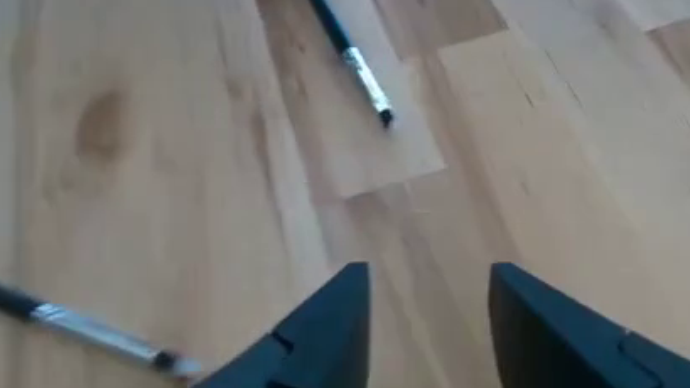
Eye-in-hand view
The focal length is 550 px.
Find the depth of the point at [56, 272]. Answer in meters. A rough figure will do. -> The distance between the lens and the point at [56, 272] is 0.17 m.
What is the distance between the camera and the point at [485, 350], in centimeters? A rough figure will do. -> The point at [485, 350] sits 14 cm from the camera.
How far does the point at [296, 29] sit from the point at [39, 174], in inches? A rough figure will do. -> As the crow flies, the point at [39, 174] to the point at [296, 29] is 4 in.
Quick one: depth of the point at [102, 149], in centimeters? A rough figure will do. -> The distance between the lens and the point at [102, 149] is 19 cm.
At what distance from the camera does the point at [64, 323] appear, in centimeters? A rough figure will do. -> The z-distance from the camera to the point at [64, 323] is 16 cm.
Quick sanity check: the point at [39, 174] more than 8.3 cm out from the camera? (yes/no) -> Yes.
